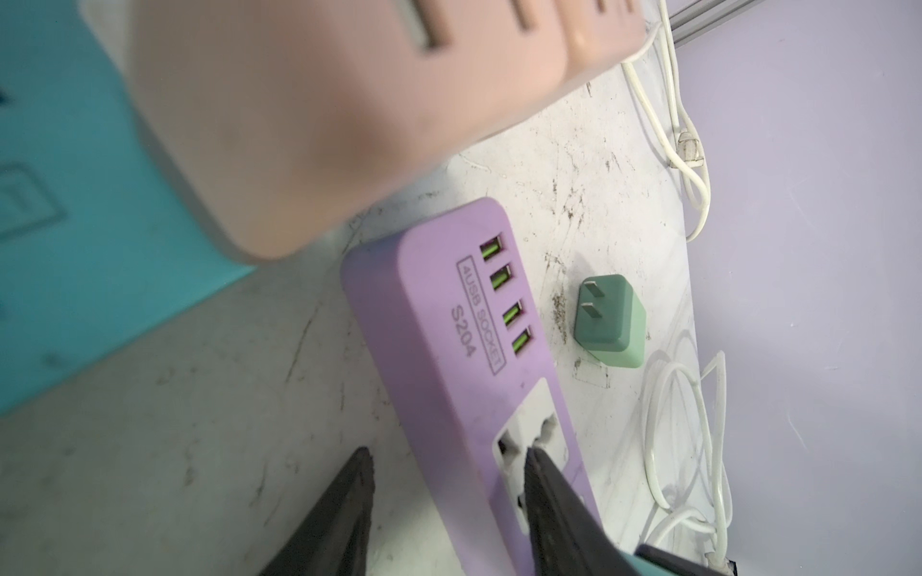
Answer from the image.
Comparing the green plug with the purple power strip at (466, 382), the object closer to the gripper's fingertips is the purple power strip.
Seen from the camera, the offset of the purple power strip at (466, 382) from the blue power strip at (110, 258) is 5.1 cm right, 2.9 cm down and 4.5 cm forward.
